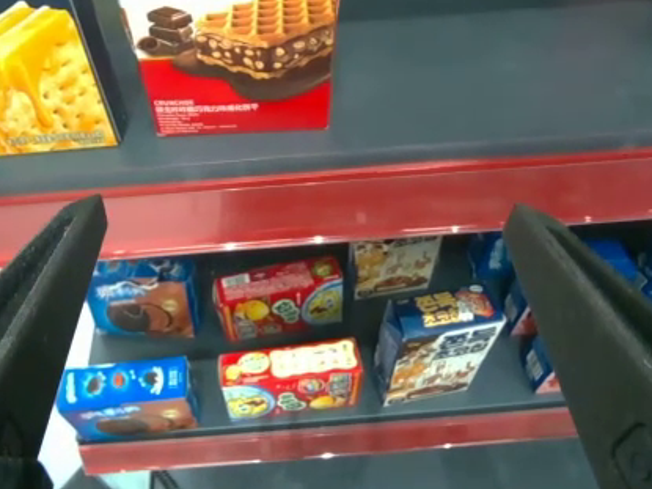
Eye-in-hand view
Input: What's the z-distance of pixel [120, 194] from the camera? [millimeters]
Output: 247 millimeters
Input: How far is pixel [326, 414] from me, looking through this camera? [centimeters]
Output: 54.7 centimeters
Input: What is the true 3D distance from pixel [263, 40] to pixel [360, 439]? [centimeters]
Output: 44.2 centimeters
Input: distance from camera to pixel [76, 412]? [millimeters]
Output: 471 millimeters
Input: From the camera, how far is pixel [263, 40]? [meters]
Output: 0.235 meters
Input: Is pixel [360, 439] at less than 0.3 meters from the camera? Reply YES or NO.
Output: NO
